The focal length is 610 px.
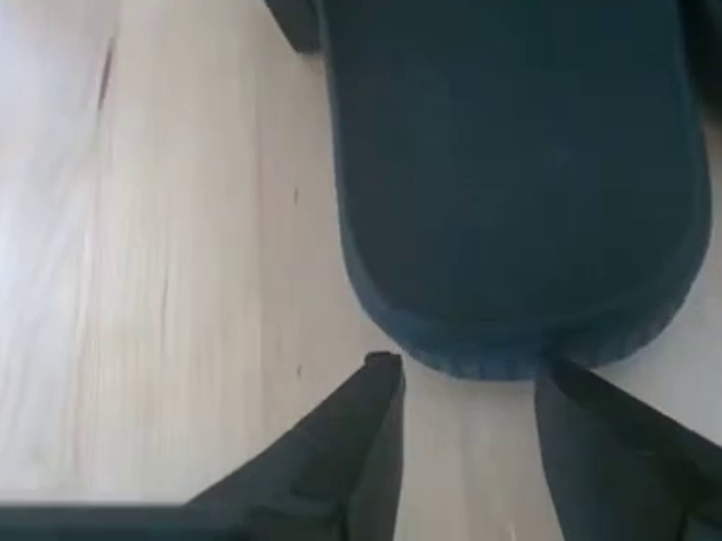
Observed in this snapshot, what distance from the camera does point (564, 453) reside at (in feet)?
0.290

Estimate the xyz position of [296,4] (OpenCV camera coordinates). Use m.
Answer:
(-0.016, -0.069, 0.162)

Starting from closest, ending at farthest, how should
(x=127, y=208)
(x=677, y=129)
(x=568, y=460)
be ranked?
(x=568, y=460)
(x=677, y=129)
(x=127, y=208)

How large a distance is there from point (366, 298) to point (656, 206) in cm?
5.7

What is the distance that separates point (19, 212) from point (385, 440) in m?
0.166

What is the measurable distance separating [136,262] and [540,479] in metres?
0.123

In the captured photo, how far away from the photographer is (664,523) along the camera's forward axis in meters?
0.061

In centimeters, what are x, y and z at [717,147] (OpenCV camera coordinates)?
(8.5, -2.9, 13.8)

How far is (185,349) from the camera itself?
165 mm

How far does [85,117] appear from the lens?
201 millimetres

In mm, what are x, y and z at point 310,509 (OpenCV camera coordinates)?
(-5, 22, 56)

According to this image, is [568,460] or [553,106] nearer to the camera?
[568,460]

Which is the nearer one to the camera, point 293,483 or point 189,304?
point 293,483

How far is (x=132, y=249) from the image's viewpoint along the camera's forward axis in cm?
18.0

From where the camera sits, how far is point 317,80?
18.0 cm

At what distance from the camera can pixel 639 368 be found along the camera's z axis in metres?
0.129

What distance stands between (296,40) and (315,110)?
19 mm

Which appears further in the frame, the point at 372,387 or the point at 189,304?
the point at 189,304

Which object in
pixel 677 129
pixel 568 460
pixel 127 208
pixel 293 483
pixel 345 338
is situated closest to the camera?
pixel 293 483

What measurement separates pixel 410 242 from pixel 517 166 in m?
0.025

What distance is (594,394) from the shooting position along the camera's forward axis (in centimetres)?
8.3

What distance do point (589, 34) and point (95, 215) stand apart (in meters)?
0.145

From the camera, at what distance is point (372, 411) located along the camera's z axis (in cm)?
7.8
